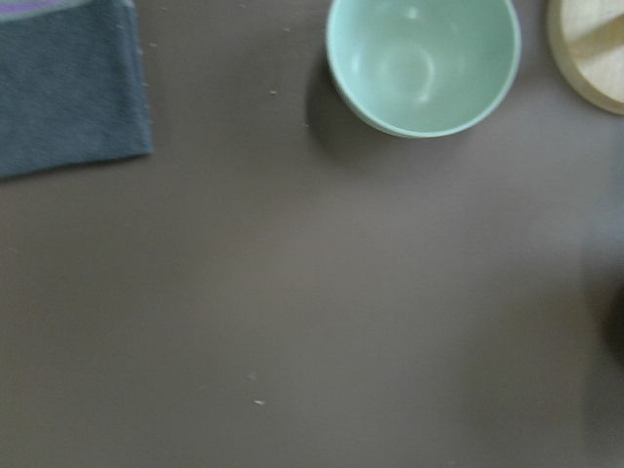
Question: Distance of the spot at (332,241) from the lens?
Answer: 0.351 meters

Question: Estimate the distance between the camera and the spot at (471,132).
Answer: 0.366 meters

Question: How far does the camera sit from the spot at (159,142)?
Answer: 0.340 meters

Question: Please report the distance between the lens and the spot at (548,331).
Answer: 0.366 meters

Question: depth of the spot at (484,227)
Answer: 0.364 meters

Question: How far away does the spot at (581,433) sit from the point where this was shot?
Answer: 0.366 meters

